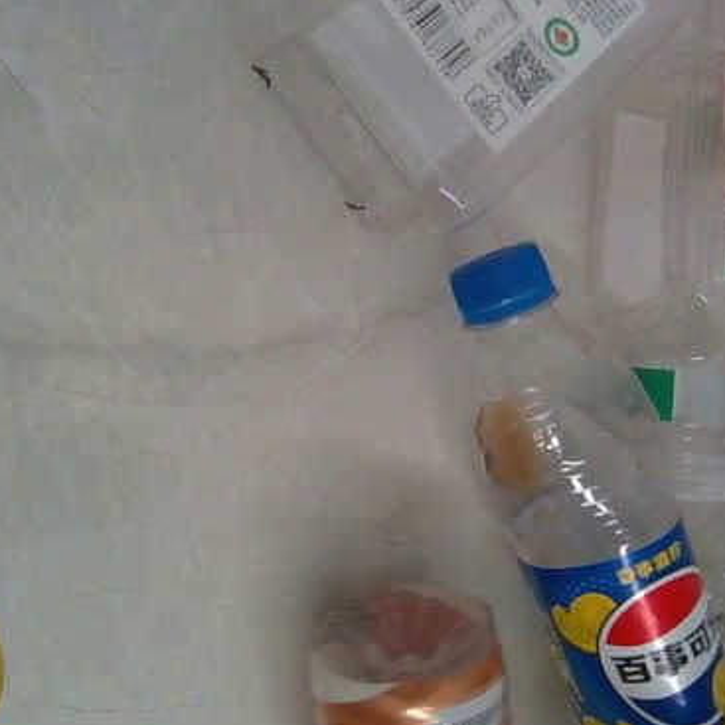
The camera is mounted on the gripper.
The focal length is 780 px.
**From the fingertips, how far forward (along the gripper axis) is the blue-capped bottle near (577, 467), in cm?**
14

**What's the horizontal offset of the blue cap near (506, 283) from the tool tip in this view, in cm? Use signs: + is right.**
+4

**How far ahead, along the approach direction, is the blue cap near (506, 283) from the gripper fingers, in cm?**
15

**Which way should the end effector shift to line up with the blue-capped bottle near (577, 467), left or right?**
right

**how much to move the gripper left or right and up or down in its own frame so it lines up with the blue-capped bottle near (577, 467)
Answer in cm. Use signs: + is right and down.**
[+6, +7]

